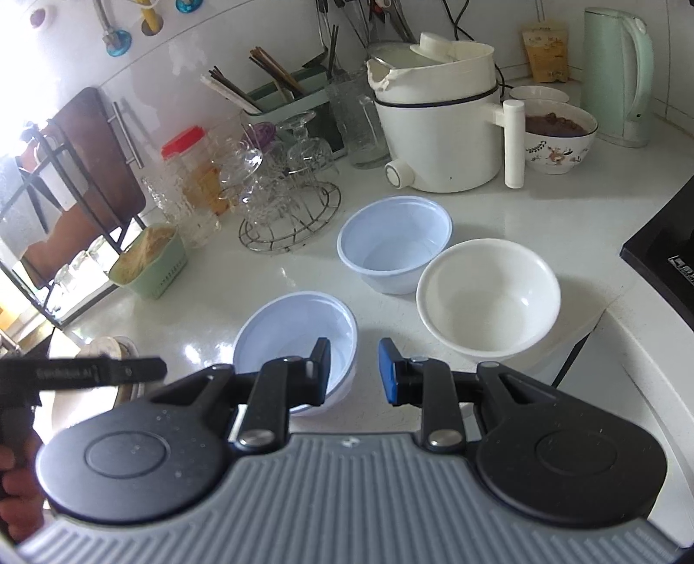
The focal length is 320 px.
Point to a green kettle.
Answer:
[616,74]

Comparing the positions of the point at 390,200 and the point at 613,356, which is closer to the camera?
the point at 613,356

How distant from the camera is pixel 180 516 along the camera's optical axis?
32mm

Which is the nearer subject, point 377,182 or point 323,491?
point 323,491

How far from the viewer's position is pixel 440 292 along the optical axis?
27.0 cm

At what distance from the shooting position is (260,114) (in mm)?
476

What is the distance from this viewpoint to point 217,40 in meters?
0.45

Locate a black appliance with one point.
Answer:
[664,247]

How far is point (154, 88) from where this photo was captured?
455 millimetres

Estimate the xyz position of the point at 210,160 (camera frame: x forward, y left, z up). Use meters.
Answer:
(0.513, 0.256, 0.196)

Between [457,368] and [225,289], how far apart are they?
31.0 cm

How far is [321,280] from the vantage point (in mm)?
367

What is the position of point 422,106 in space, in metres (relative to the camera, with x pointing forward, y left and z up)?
(0.321, -0.081, 0.183)

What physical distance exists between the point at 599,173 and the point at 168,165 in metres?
0.69

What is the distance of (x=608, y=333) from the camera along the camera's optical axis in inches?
9.01

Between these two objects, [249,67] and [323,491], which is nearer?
[323,491]

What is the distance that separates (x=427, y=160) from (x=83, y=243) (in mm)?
686

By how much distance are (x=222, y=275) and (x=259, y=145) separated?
193 mm

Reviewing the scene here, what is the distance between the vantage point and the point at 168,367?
0.34 m
